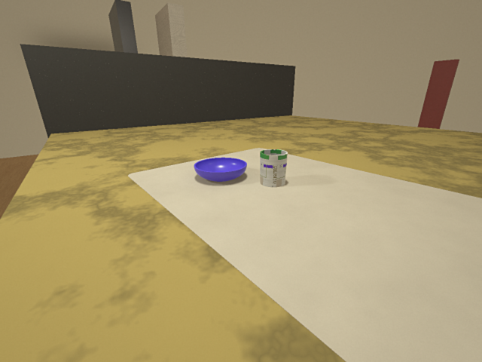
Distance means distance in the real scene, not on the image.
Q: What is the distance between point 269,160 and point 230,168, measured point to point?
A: About 0.098 m.
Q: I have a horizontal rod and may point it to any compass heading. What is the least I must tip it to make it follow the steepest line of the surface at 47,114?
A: About 90 deg.
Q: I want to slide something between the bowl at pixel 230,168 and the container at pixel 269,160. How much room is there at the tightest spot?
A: About 0.023 m.
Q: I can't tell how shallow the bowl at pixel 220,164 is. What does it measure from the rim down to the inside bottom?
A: About 0.019 m.
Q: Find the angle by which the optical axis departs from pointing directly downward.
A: About 69 deg.
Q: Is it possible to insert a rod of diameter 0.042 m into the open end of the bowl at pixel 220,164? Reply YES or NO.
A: YES.
